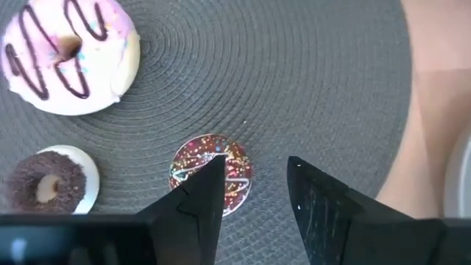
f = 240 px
Question: Which side of the small sprinkled donut at (237, 168), right or left from the camera's view, is farther from the bigger pink donut at (66, 54) for a hand to reach in?
Answer: Right

Question: In a left-to-right scan of the image, is the bigger pink donut at (66, 54) met after or before the midpoint?
Answer: Before

Question: If y coordinates were measured upward from the bottom edge of the photo, which of the bigger pink donut at (66, 54) or the small chocolate donut at (48, 183) would have the larger y?
Answer: The bigger pink donut

Question: If this photo were flipped vertically, which side of the small chocolate donut at (48, 183) would the small sprinkled donut at (237, 168) appear on, right or left?
Answer: Right

Question: If the gripper needs to retreat from the small chocolate donut at (48, 183), does it go right or left from the camera's viewpoint?
Answer: Right

